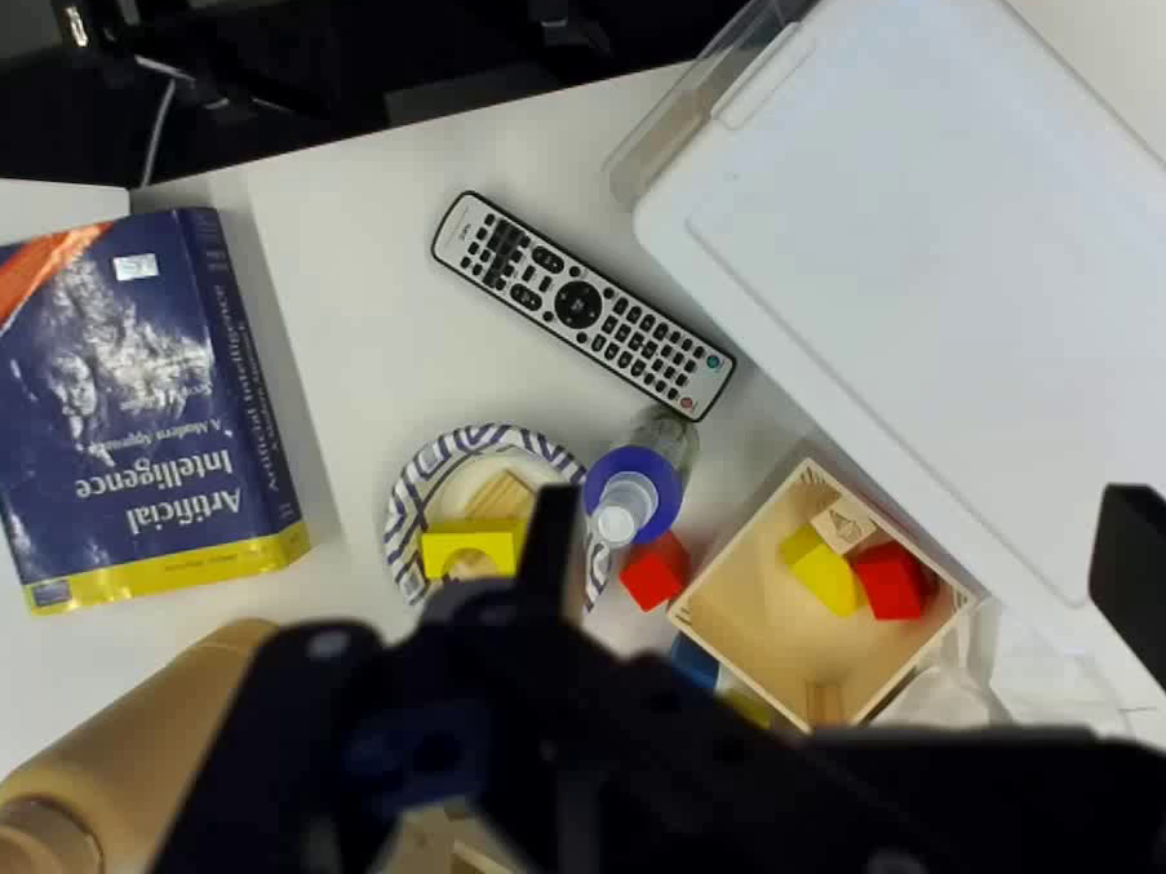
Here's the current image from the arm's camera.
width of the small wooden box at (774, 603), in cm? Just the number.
14.1
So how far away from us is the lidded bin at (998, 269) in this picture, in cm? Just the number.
48.1
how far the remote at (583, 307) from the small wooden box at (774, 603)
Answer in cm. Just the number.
23.8
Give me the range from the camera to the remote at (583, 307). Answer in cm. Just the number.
60.3
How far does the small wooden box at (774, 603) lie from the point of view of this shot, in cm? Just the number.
64.5
